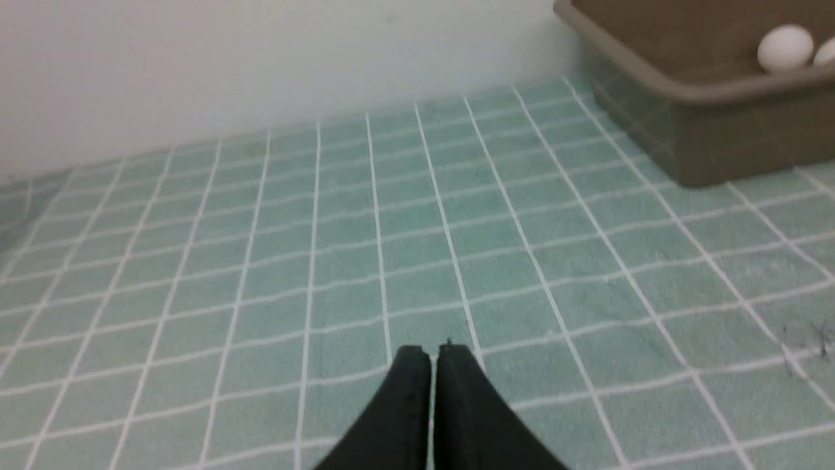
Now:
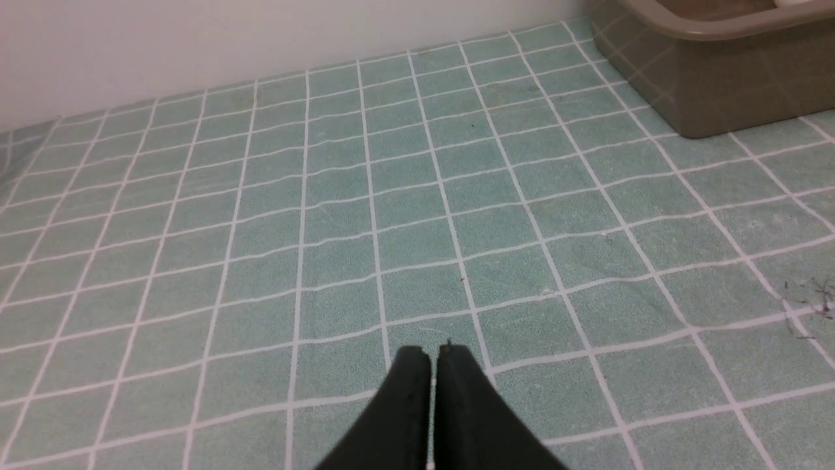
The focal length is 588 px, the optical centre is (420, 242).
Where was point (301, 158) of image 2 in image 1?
[311, 204]
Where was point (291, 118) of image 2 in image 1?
[303, 166]
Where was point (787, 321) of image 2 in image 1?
[786, 363]
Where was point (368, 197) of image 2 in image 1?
[376, 242]
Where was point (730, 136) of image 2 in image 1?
[728, 185]
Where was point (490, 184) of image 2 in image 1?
[495, 230]
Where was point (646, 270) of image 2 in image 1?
[647, 314]
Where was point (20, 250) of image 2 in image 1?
[36, 292]
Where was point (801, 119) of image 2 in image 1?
[796, 169]
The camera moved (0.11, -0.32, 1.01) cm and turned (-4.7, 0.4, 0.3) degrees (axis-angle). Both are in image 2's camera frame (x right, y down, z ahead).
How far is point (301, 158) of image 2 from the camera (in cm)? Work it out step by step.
Match in image 1: (311, 204)
Lens distortion: small
With the camera's turn undone = (311, 204) rotated by (4.7, -0.4, -0.3) degrees = (305, 156)
Parallax in x = 305 - 301 = 4 px, too small to triangulate
Depth: about 44.0 cm
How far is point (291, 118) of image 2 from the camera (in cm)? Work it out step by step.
Match in image 1: (303, 166)
Lens distortion: small
With the camera's turn undone = (303, 166) rotated by (4.7, -0.4, -0.3) degrees = (297, 117)
Parallax in x = 297 - 291 = 6 px, too small to triangulate
Depth: about 48.8 cm
